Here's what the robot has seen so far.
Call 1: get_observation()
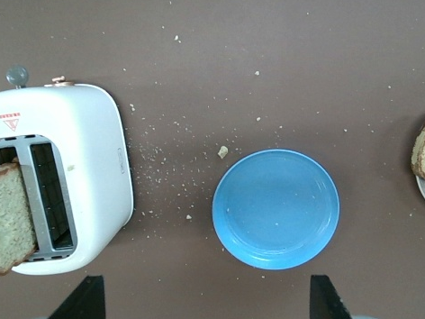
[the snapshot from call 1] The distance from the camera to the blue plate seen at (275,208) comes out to 55.9 cm.
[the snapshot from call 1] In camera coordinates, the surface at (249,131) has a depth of 54.0 cm.
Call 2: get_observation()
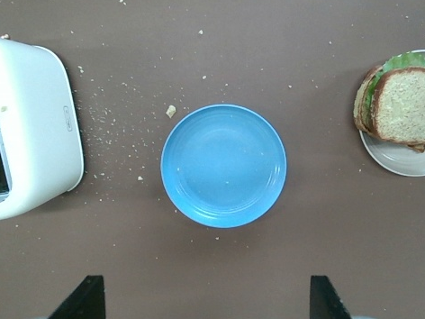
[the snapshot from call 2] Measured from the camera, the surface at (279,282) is 60.6 cm away.
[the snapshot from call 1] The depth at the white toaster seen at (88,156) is 41.3 cm.
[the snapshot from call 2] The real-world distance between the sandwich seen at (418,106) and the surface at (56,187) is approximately 51.2 cm.
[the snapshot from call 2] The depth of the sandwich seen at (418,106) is 46.7 cm.
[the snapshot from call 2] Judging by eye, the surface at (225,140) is 55.9 cm from the camera.
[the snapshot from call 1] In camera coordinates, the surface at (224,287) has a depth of 60.1 cm.
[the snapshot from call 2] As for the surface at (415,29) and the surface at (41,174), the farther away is the surface at (415,29).
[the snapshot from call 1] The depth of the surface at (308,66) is 51.4 cm.
